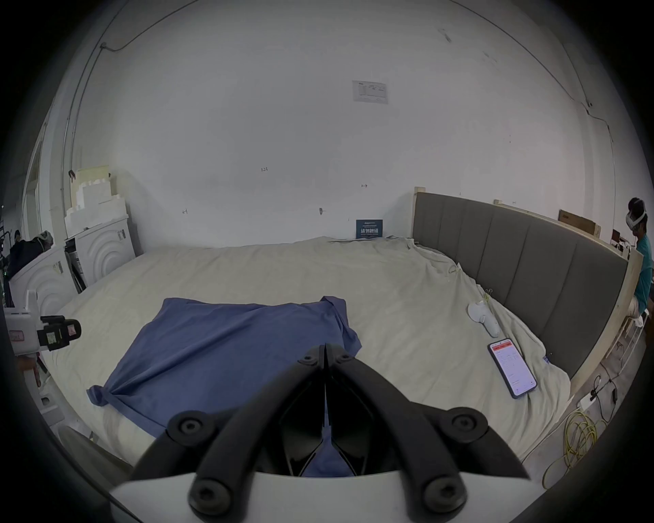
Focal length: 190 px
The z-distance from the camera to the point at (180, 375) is 29 centimeters.
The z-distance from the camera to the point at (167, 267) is 82 centimeters.
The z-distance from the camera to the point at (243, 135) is 97 centimeters.
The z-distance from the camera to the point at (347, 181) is 112 centimeters.
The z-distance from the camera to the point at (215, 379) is 31 centimeters.
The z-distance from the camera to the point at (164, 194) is 106 centimeters.
